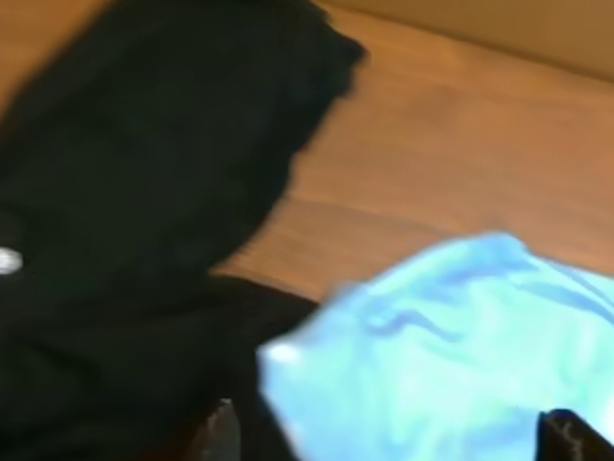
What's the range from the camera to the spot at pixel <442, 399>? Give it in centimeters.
47.5 centimeters

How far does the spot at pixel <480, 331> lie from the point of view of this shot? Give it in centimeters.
48.7 centimeters

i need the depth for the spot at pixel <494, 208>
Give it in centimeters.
51.3 centimeters

